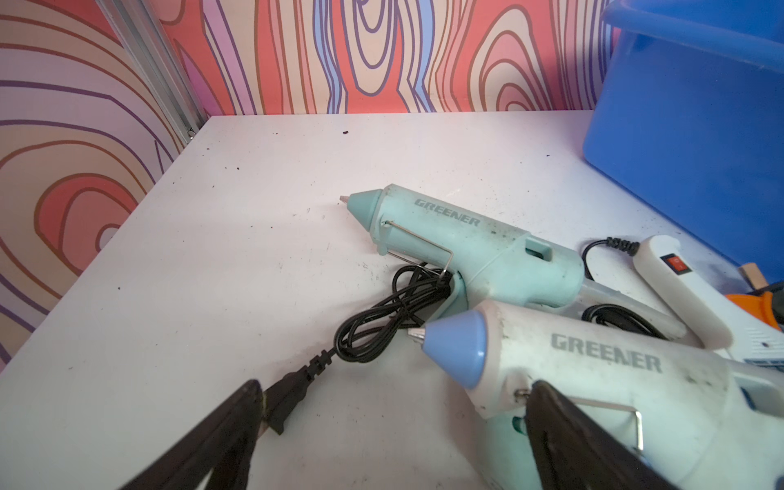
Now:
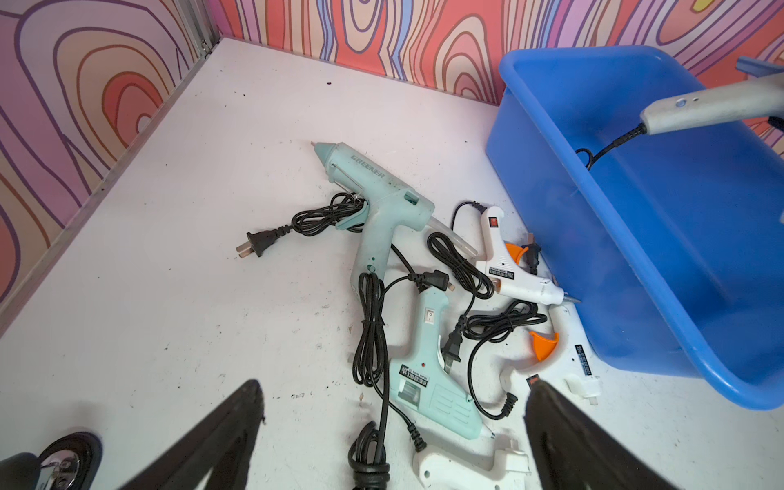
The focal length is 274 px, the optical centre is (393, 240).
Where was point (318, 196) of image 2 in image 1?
[366, 281]
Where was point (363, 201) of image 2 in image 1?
[447, 274]
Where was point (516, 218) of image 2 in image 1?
[691, 242]
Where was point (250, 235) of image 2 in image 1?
[262, 393]
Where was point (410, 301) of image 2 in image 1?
hidden
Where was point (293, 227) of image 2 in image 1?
[337, 351]
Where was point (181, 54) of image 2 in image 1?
[161, 146]
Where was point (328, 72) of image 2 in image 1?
[341, 123]
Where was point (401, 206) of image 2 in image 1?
[526, 269]
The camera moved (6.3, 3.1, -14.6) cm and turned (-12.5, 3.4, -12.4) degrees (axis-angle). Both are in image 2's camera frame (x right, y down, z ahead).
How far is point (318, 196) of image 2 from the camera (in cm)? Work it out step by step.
Match in image 1: (366, 281)
Lens distortion: small
With the camera's turn undone = (366, 281) rotated by (12.5, -3.4, 12.4) degrees = (348, 213)
Parallax in x = 348 - 318 = 30 px
Pixels from centre = 348 - 393 = -45 px
Depth = (focal length · move right - pixels from centre · move ahead) / parallax = (274 · 6.3 - (-45) · (-14.6)) / 30 = (1726.2 - 657) / 30 = 1069.2 / 30 = 35.6 cm
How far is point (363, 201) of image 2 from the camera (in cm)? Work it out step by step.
Match in image 1: (447, 274)
Lens distortion: small
With the camera's turn undone = (447, 274) rotated by (12.5, -3.4, 12.4) degrees = (428, 223)
Parallax in x = 428 - 363 = 65 px
Pixels from centre = 428 - 393 = 35 px
Depth = (focal length · move right - pixels from centre · move ahead) / parallax = (274 · 6.3 - 35 · (-14.6)) / 65 = (1726.2 - (-511)) / 65 = 2237.2 / 65 = 34.4 cm
